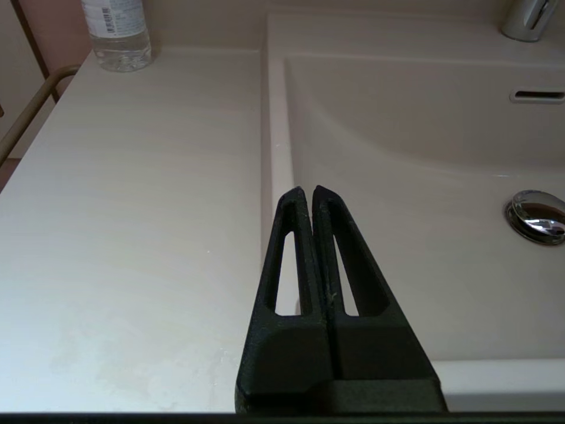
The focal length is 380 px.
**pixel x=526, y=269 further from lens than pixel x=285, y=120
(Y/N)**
Y.

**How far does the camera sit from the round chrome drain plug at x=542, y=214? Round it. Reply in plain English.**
Seen from the camera, the round chrome drain plug at x=542, y=214 lies at a depth of 42 cm.

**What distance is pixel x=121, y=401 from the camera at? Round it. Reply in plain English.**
The photo places pixel x=121, y=401 at a depth of 22 cm.

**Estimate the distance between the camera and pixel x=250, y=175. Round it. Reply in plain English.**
The range from the camera to pixel x=250, y=175 is 37 cm.

